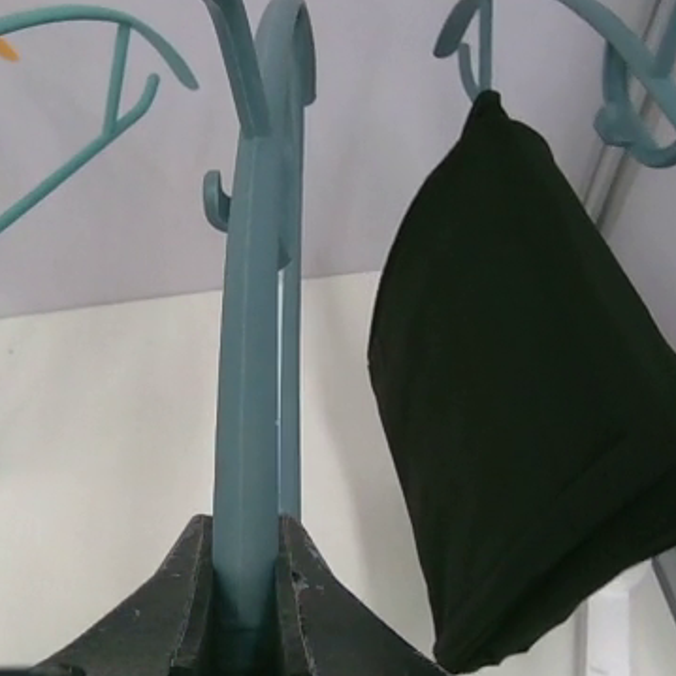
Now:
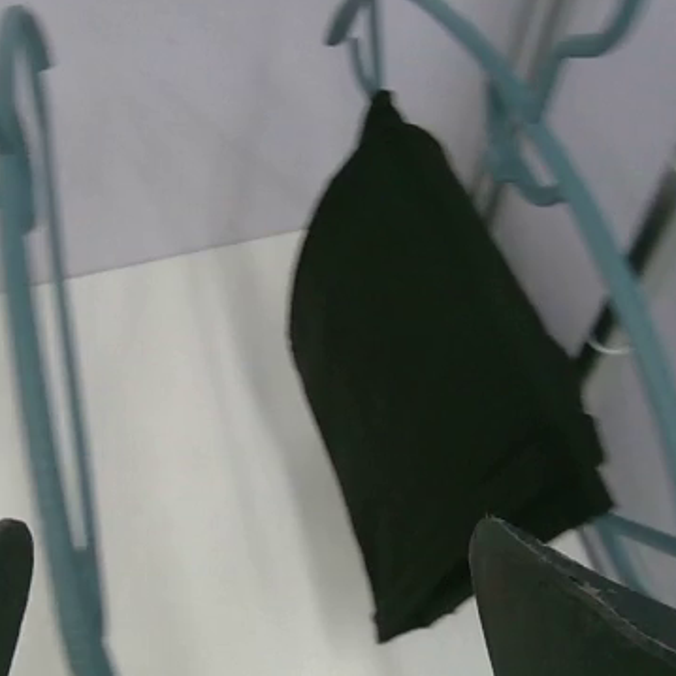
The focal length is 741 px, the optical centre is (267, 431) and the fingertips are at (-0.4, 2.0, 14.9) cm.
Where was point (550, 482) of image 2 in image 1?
[655, 479]
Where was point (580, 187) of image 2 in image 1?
out of view
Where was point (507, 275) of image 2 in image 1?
[615, 266]
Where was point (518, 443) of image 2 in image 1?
[619, 435]
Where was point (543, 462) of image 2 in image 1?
[646, 455]
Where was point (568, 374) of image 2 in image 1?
out of view
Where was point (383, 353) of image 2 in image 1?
[467, 353]
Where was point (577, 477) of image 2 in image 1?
out of view
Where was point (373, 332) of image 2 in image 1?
[458, 332]
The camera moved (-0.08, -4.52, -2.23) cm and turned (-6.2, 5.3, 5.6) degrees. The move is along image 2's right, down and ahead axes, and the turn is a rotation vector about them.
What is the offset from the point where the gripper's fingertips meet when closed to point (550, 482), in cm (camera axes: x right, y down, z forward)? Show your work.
Match in image 1: (655, 479)
Lens distortion: small
With the camera's turn undone = (655, 479) rotated by (6.2, -5.3, -5.6) degrees = (571, 365)
Parallax in y = 365 - 482 = -117 px
Pixels from centre = 365 - 431 = -66 px
Depth = (focal length · move down - pixels from centre · move ahead) / parallax = (741 · (-4.52) - (-66) · (-2.23)) / (-117) = (-3349.32 - 147.18) / (-117) = -3496.5 / (-117) = 29.9 cm
Right of the camera = (x - centre x) · depth / focal length = (550 - 267) · 29.9 / 741 = 11.4 cm
Down from the camera = (y - centre y) · depth / focal length = (482 - 431) · 29.9 / 741 = 2.1 cm
Offset = (right, down, depth) - fingertips = (11.4, 2.1, 29.9) - (-0.4, 2.0, 14.9) = (11.8, 0.1, 15.0) cm
Between the fingers? no
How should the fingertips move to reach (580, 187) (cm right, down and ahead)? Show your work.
Match in image 1: out of view, so can't triangulate
Depth ≈ 24.7 cm
Right of the camera ≈ 10.6 cm
Down from the camera ≈ -8.2 cm
Offset = (right, down, depth) - fingertips = (10.6, -8.2, 24.7) - (-0.4, 2.0, 14.9) = (11.0, -10.2, 9.8) cm
Between the fingers? no
